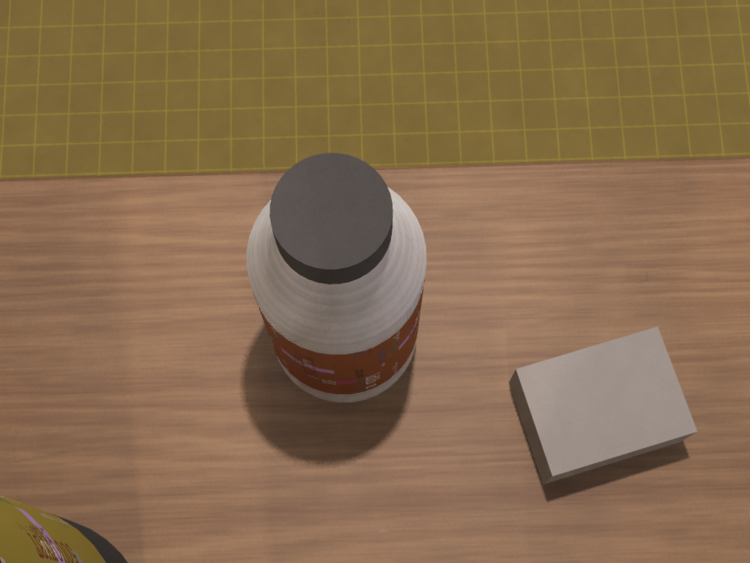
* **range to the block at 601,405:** 38.3 centimetres
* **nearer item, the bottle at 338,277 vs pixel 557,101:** the bottle at 338,277
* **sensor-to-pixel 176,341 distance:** 41.2 centimetres
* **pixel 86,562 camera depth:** 32.6 centimetres
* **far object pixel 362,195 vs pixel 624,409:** pixel 624,409
